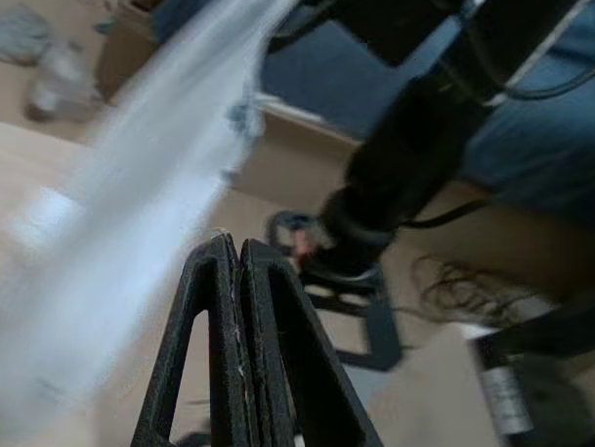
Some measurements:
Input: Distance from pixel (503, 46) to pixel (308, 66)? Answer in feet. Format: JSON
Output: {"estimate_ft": 3.4}
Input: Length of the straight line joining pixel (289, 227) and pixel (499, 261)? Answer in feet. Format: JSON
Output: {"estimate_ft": 5.0}
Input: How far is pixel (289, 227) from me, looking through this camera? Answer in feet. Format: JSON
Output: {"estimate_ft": 2.6}
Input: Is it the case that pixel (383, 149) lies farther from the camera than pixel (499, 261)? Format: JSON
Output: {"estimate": false}
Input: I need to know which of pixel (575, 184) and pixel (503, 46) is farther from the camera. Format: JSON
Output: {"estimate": "pixel (575, 184)"}
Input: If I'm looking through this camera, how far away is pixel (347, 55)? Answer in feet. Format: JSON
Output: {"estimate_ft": 5.0}
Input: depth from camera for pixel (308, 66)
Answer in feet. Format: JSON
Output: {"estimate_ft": 5.1}
